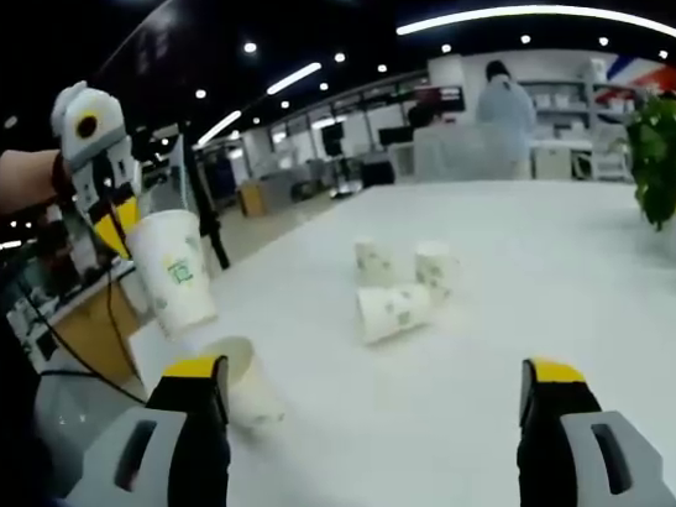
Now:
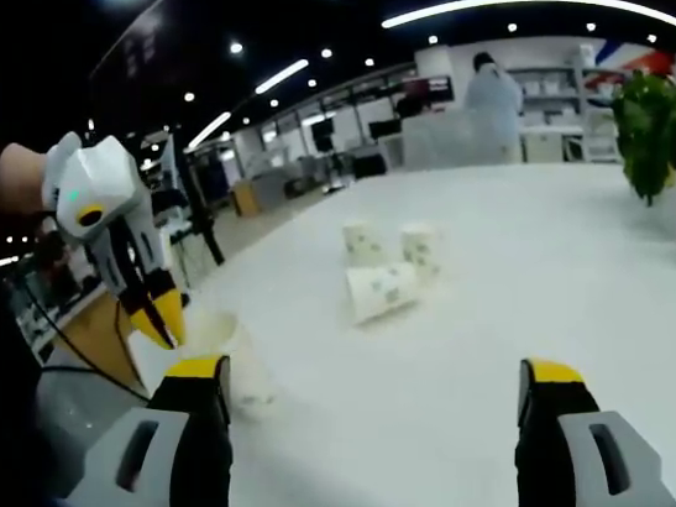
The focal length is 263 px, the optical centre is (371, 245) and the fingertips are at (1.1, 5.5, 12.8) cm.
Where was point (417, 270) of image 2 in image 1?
[429, 292]
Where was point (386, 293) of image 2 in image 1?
[398, 315]
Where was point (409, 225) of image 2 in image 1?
[422, 245]
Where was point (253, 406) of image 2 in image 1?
[264, 424]
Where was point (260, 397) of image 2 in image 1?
[270, 416]
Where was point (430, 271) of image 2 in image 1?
[442, 294]
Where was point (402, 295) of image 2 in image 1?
[414, 318]
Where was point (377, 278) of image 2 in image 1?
[390, 300]
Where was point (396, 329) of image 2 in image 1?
[406, 351]
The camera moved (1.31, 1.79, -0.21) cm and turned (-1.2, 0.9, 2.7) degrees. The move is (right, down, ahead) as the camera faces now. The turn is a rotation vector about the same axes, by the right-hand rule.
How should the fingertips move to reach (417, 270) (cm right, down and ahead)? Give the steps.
Match in image 1: (429, 292)
Lens distortion: small
Without the rotation = (429, 292) rotated by (1.2, -0.9, -2.7) degrees = (426, 284)
Shift in y = 284 - 270 = 14 px
Pixels from centre = 284 - 245 = 39 px
Depth = (focal length * move down - pixels from centre * move ahead) / shift = (263 * 1.79 - 39 * (-0.21)) / 14 = (470.77 - (-8.19)) / 14 = 478.96 / 14 = 34.2 cm
Right of the camera = (x - centre x) * depth / focal length = (417 - 371) * 34.2 / 263 = 6.0 cm
Down from the camera = (y - centre y) * depth / focal length = (270 - 245) * 34.2 / 263 = 3.3 cm
Offset = (right, down, depth) - fingertips = (6.0, 3.3, 34.2) - (1.1, 5.5, 12.8) = (4.9, -2.2, 21.4) cm
Between the fingers? no
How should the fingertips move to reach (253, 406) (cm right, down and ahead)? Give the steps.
Match in image 1: (264, 424)
Lens distortion: too large to triangulate
Depth by eye: about 19.4 cm
Right of the camera: about -11.0 cm
Down from the camera: about 15.1 cm
Offset = (right, down, depth) - fingertips = (-11.0, 15.1, 19.4) - (1.1, 5.5, 12.8) = (-12.1, 9.6, 6.6) cm
Between the fingers? no
